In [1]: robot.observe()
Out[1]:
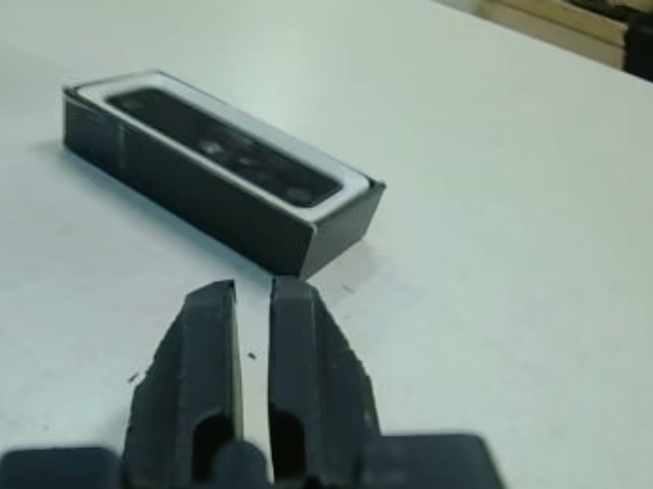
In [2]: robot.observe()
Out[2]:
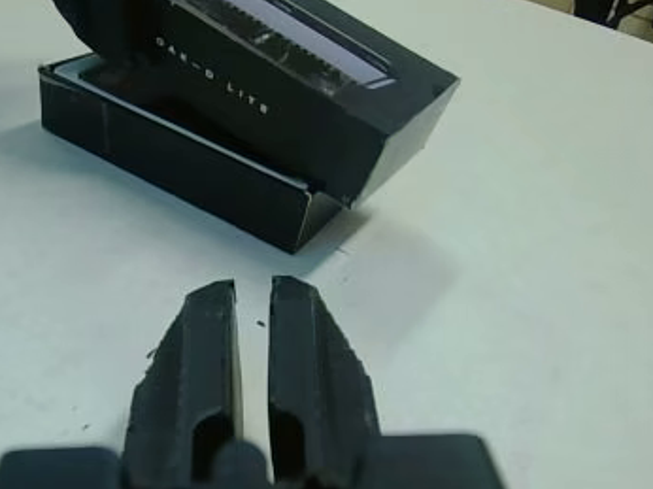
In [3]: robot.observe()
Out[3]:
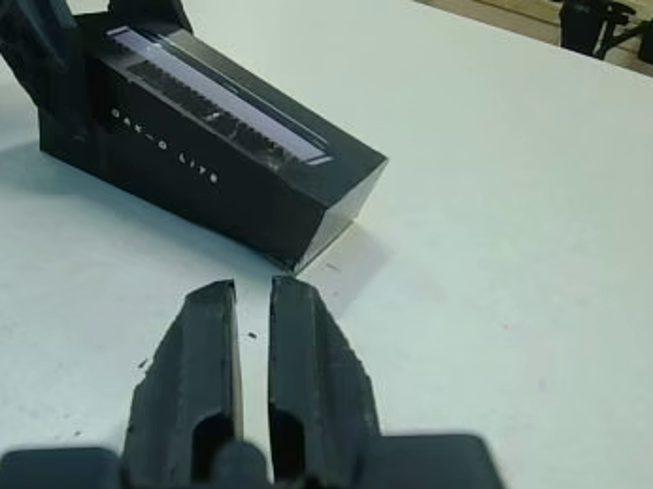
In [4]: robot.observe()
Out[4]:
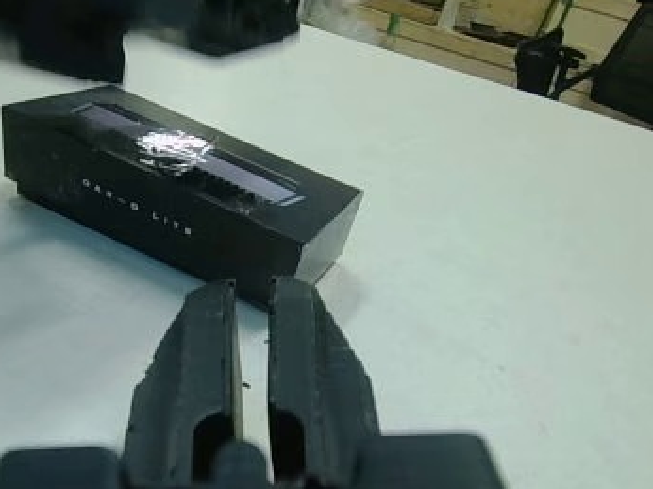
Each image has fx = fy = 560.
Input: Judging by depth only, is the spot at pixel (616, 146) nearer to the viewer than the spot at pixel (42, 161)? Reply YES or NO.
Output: NO
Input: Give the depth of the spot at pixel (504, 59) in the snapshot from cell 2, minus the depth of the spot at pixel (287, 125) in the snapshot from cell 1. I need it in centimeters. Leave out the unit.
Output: 15.9
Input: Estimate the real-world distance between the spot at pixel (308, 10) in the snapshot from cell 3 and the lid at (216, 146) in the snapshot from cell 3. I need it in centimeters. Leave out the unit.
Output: 39.9
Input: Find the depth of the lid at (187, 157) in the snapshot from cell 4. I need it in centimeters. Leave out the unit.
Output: 18.4
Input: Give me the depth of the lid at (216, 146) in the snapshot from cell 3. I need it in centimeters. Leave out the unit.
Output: 17.1
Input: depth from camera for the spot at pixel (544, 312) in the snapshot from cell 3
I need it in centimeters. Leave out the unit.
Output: 19.7
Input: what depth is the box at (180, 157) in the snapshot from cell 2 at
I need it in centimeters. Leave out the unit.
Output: 17.6
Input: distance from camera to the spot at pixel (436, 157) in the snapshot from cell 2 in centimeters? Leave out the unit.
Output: 26.5
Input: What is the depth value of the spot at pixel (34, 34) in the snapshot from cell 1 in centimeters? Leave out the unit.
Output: 28.6
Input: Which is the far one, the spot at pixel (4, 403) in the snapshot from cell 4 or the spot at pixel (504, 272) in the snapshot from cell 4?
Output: spot at pixel (504, 272) in the snapshot from cell 4
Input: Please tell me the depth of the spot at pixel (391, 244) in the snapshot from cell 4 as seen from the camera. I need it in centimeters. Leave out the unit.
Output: 23.4
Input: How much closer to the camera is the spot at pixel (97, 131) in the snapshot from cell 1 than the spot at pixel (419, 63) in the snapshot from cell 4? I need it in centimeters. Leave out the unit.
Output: 46.5
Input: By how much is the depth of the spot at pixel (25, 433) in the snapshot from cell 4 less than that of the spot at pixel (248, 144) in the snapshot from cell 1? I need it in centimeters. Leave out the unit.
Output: 9.0
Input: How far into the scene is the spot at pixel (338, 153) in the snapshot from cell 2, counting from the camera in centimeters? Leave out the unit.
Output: 16.5
